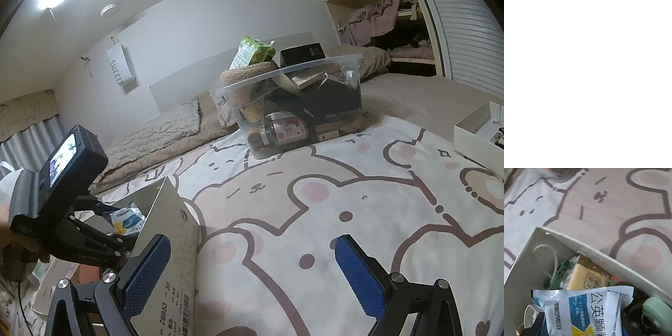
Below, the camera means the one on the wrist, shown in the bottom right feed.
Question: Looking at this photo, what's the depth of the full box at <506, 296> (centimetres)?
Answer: 15.3 cm

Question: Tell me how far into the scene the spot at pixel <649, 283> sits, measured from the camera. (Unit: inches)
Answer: 3.3 in

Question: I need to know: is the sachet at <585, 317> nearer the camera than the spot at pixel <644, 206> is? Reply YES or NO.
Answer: YES

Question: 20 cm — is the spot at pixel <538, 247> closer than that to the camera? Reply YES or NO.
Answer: YES

